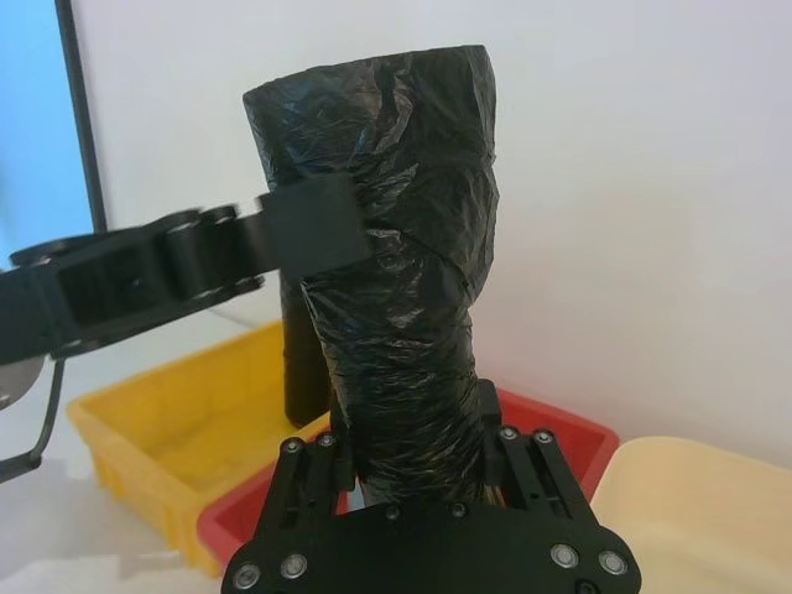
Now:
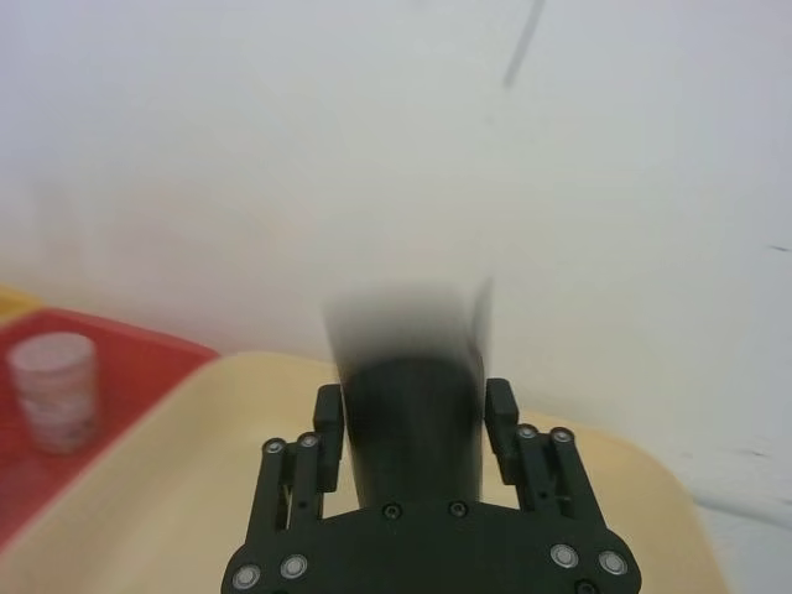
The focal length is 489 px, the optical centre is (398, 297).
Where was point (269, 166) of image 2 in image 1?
[677, 237]
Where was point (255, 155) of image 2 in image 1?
[661, 225]
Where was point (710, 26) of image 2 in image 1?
out of view
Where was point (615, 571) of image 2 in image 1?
on the gripper
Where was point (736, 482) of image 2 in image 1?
out of view
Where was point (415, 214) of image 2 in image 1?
out of view
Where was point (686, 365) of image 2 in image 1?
out of view
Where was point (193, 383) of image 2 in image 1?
[609, 477]
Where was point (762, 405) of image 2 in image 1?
out of view
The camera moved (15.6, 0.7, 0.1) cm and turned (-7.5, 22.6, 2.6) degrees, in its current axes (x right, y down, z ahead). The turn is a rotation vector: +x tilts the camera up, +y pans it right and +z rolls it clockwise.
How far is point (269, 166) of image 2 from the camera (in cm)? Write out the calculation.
Match in image 1: (677, 237)
Lens distortion: small
With the camera's turn undone = (677, 237) rotated by (7.5, -22.6, -2.6) degrees = (459, 174)
Disparity in x = 459 − 269 = 190 px
Pixels from centre = 459 − 398 = 61 px
Depth = (focal length × move right − pixels from centre × move ahead) / disparity = (489 × 15.6 − 61 × 0.1) / 190 = (7628.4 − 6.1) / 190 = 7622.3 / 190 = 40.1 cm
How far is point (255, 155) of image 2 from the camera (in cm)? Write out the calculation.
Match in image 1: (661, 225)
Lens distortion: small
With the camera's turn undone = (661, 225) rotated by (7.5, -22.6, -2.6) degrees = (446, 163)
Disparity in x = 446 − 255 = 191 px
Pixels from centre = 446 − 398 = 48 px
Depth = (focal length × move right − pixels from centre × move ahead) / disparity = (489 × 15.6 − 48 × 0.1) / 191 = (7628.4 − 4.8) / 191 = 7623.6 / 191 = 39.9 cm
